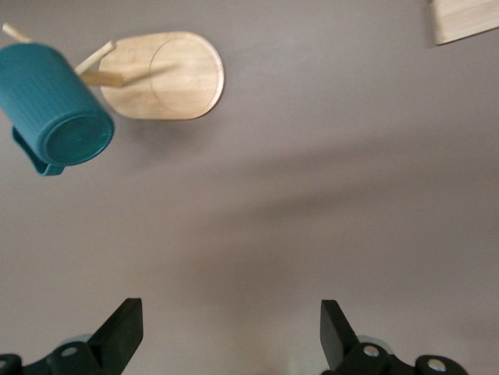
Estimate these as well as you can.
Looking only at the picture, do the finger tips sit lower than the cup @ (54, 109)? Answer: Yes.
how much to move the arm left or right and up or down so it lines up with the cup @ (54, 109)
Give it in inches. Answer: Left 6.5 inches / up 4.9 inches.
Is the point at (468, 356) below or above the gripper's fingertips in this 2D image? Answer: Below.
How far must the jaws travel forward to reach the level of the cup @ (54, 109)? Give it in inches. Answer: 4.5 inches.
